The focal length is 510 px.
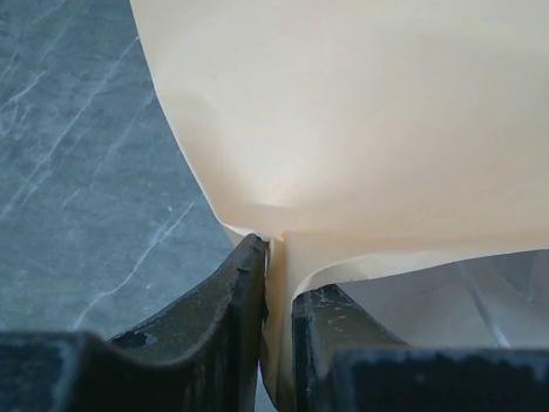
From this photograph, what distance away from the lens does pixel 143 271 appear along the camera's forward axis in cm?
34.5

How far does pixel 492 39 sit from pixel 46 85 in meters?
0.304

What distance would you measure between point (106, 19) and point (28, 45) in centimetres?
6.5

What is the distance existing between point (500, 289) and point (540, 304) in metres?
0.022

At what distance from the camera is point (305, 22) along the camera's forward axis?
0.704 feet

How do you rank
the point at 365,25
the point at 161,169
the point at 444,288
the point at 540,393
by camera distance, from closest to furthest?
the point at 540,393 → the point at 365,25 → the point at 444,288 → the point at 161,169

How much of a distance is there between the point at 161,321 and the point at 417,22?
16.8cm

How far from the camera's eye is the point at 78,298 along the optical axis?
36.0 centimetres

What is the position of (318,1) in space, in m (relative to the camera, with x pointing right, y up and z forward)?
(0.019, 0.088, 0.214)

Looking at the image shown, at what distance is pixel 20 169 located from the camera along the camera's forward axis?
37.3 cm

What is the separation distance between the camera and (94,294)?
35.6 centimetres

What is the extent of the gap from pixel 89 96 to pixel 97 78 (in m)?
0.014

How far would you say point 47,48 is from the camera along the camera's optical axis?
0.366m

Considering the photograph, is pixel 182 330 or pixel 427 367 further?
pixel 182 330

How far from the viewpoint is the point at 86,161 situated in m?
0.358

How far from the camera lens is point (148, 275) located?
34.4cm

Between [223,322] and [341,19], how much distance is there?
0.164 metres

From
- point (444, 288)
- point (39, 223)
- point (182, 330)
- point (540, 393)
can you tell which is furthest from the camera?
point (39, 223)

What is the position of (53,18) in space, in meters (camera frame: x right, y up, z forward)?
(-0.158, 0.135, 0.365)

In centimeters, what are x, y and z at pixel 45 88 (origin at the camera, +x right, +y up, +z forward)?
(-16.4, 8.4, 36.7)

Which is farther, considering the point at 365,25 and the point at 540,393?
the point at 365,25

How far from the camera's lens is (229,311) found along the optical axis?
0.089m

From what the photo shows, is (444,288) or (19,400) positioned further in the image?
(444,288)
